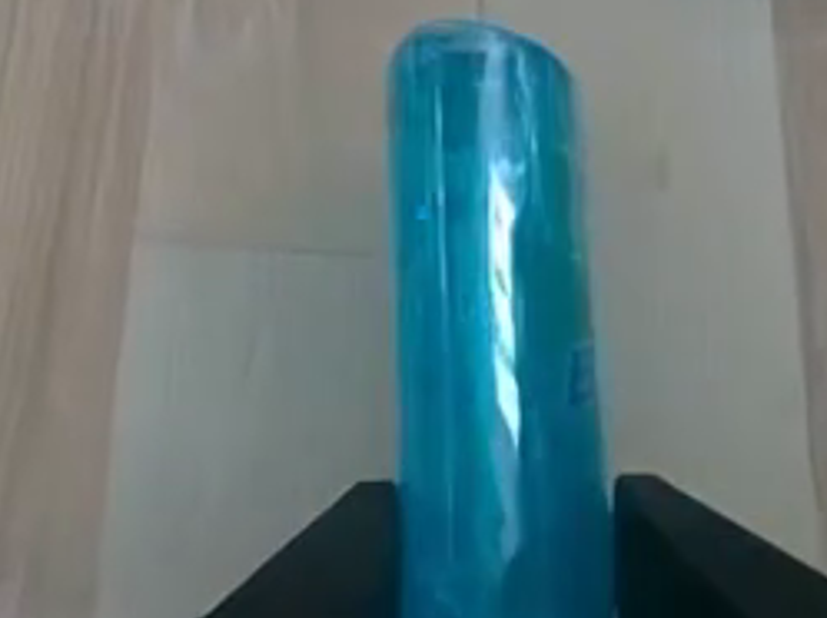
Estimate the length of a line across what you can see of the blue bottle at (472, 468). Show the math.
True size ≈ 2.0 cm
Edges: (396, 472), (602, 462)
Size in pixels = √((602 - 396)² + (472 - 462)²) = 206 px
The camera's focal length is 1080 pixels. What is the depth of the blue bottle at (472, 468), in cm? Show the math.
Distance from the camera = focal length · true size / size in pixels = 1080 · 2.0 / 206 = 10.5 cm
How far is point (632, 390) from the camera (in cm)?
13.5
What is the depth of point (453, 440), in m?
0.101
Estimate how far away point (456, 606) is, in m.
0.097
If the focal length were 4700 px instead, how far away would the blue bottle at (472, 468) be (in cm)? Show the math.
Distance from the camera = focal length · true size / size in pixels = 4700 · 2.0 / 206 = 45.6 cm
